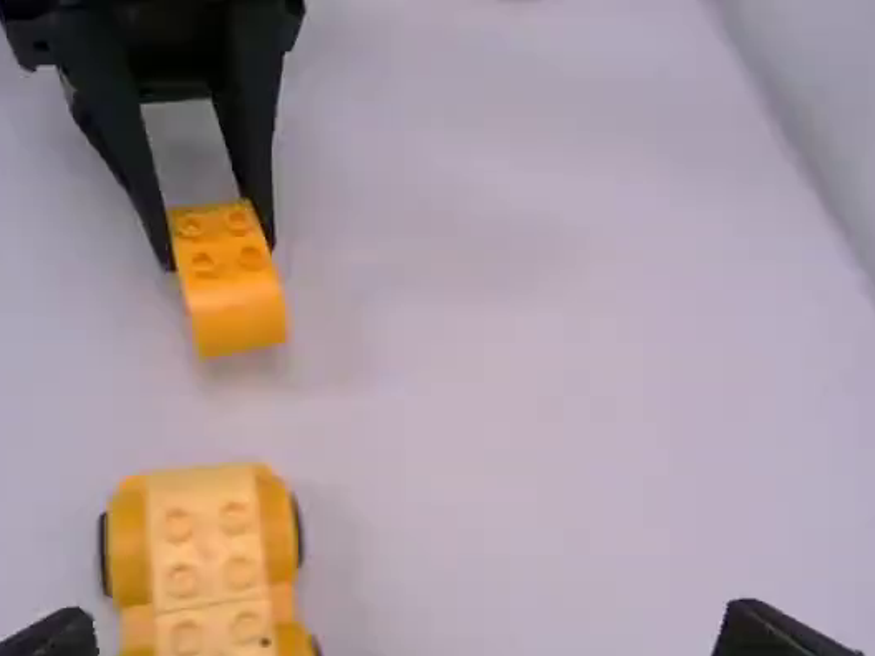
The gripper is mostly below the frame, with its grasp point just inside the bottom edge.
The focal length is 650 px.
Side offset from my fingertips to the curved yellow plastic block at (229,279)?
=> About 6.0 cm to the left, I think.
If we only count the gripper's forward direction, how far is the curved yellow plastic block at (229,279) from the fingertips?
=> Estimated 14.2 cm.
